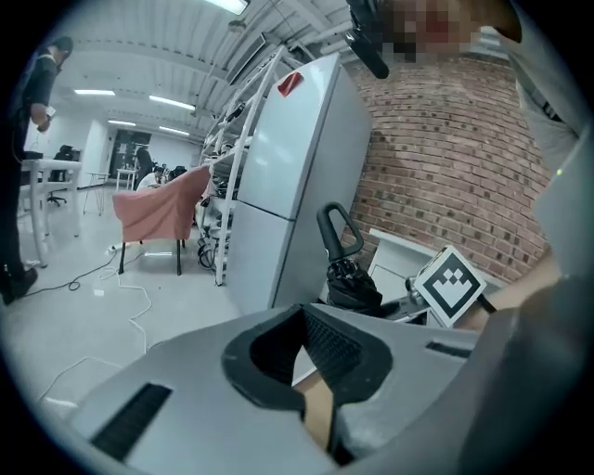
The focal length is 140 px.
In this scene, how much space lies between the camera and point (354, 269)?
0.663ft

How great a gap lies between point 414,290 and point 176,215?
1.263m

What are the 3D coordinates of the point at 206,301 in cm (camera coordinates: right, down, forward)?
(-61.8, 44.3, 80.4)

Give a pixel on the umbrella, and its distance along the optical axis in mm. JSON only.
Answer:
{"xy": [352, 279], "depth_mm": 190}

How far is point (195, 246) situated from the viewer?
57.61 inches

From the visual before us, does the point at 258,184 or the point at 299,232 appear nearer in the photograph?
the point at 299,232

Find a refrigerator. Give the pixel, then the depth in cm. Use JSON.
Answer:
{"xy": [297, 177], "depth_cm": 50.1}

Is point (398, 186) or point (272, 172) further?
point (398, 186)

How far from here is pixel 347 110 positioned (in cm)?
53.7

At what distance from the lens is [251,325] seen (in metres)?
0.071

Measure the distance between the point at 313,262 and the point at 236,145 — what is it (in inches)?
41.48

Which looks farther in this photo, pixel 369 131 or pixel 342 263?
pixel 369 131

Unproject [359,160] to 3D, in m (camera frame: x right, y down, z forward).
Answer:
(0.387, -0.470, 0.774)

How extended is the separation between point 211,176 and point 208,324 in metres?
1.529

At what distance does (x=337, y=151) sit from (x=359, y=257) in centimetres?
68.6

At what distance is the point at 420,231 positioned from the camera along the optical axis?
65.8cm

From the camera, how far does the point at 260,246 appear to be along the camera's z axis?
636mm

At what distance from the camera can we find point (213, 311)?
2.457 feet

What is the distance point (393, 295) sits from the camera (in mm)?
328
